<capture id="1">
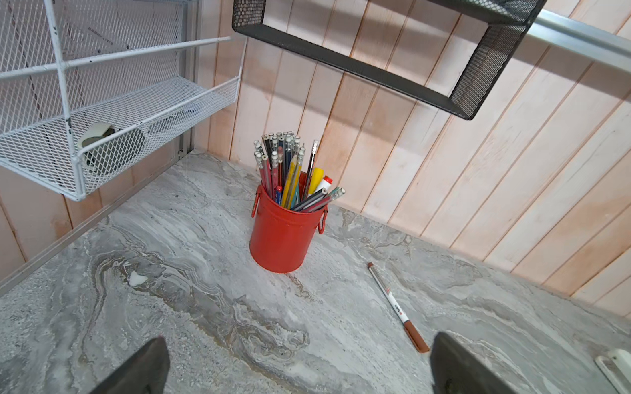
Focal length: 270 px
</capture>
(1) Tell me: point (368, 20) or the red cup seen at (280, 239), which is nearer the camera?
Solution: the red cup seen at (280, 239)
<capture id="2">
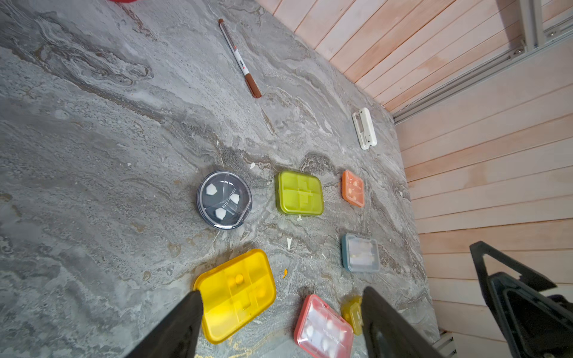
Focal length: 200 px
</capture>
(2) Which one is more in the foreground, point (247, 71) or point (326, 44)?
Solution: point (247, 71)
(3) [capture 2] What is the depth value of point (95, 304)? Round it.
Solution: 18cm
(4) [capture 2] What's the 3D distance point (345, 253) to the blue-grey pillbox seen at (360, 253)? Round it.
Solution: 4cm
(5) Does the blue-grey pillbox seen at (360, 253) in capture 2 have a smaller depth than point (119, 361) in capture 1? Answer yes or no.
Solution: no
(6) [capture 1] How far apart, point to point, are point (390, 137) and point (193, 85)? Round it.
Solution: 38cm
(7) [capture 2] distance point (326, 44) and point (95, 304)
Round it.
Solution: 68cm
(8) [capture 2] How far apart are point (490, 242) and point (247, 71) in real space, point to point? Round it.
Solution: 79cm
